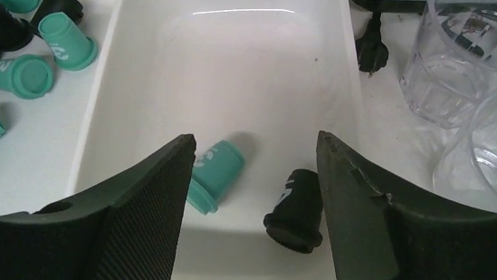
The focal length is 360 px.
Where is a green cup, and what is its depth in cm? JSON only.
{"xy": [26, 75], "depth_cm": 27.7}
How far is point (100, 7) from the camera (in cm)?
33.7
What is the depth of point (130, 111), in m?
0.254
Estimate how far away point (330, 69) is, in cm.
26.8
